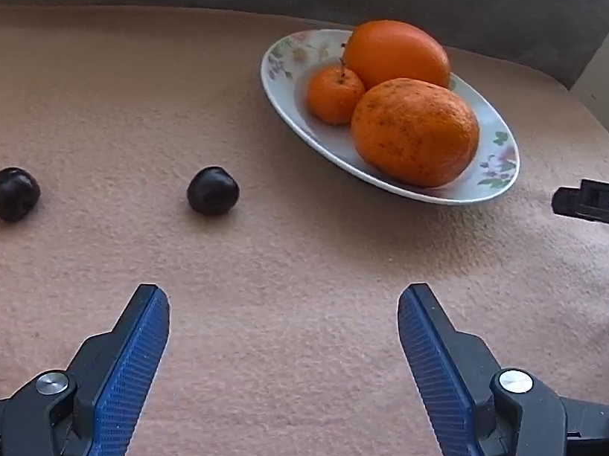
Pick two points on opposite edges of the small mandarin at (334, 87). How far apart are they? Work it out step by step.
Actual size ≈ 3.7 cm
Edges: (319, 120), (345, 66)
Size in the image = √((345 - 319)² + (120 - 66)²) = 60 px
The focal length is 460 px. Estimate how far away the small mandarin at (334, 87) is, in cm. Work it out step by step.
Depth = focal length · actual size / size in the image = 460 · 3.7 / 60 = 28.4 cm
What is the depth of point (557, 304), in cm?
22.3
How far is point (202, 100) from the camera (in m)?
0.282
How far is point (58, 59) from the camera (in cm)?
27.6
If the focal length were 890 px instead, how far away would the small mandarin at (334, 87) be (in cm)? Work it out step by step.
Depth = focal length · actual size / size in the image = 890 · 3.7 / 60 = 54.9 cm
